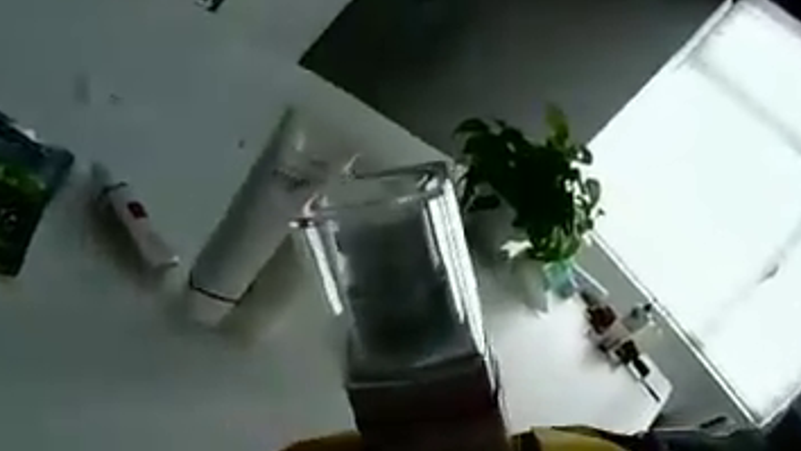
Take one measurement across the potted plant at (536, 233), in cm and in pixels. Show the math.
True size ≈ 37.1 cm
Opposite edges: (522, 132), (545, 289)
Size in the image = √((545 − 522)² + (289 − 132)²) = 159 px
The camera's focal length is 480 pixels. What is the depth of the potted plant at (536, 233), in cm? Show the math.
Depth = focal length × true size / size in the image = 480 × 37.1 / 159 = 112.0 cm
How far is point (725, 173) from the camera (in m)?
2.21
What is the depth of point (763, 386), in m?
1.86
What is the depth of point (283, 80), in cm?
95.2
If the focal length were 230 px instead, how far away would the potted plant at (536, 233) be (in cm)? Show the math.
Depth = focal length × true size / size in the image = 230 × 37.1 / 159 = 53.7 cm
